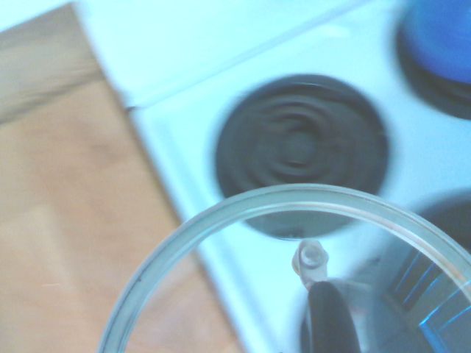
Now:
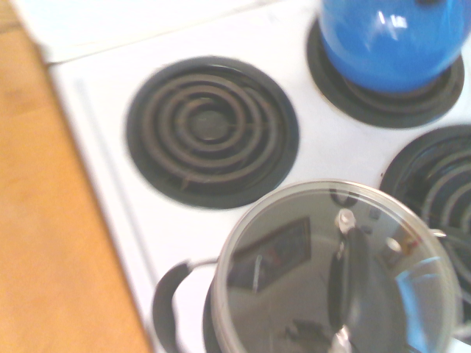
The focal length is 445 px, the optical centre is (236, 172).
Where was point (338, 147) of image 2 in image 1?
[446, 149]
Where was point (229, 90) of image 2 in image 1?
[315, 108]
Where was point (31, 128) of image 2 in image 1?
[122, 182]
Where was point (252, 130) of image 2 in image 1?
[348, 147]
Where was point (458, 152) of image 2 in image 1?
out of view
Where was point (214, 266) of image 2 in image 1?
hidden
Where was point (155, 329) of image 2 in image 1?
out of view
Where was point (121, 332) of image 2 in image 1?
out of view
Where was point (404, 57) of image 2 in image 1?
out of view
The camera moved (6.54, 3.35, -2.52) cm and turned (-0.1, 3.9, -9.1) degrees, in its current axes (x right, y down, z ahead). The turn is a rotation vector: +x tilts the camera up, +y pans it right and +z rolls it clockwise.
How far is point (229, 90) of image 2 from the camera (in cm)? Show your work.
Match in image 1: (315, 108)
Lens distortion: small
Corrected for the turn = (315, 108) rotated by (0.1, -3.9, 9.1) degrees = (293, 119)
Parallax in x = 293 - 229 = 64 px
Pixels from centre = 293 - 236 = 57 px
Depth = (focal length * move right - pixels from centre * move ahead) / parallax = (445 * 6.54 - 57 * (-2.52)) / 64 = (2910.3 - (-143.64)) / 64 = 3053.94 / 64 = 47.7 cm
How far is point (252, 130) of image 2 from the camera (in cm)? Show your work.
Match in image 1: (348, 147)
Lens distortion: small
Corrected for the turn = (348, 147) rotated by (0.1, -3.9, 9.1) degrees = (319, 162)
Parallax in x = 319 - 252 = 67 px
Pixels from centre = 319 - 236 = 83 px
Depth = (focal length * move right - pixels from centre * move ahead) / parallax = (445 * 6.54 - 83 * (-2.52)) / 67 = (2910.3 - (-209.16)) / 67 = 3119.46 / 67 = 46.6 cm
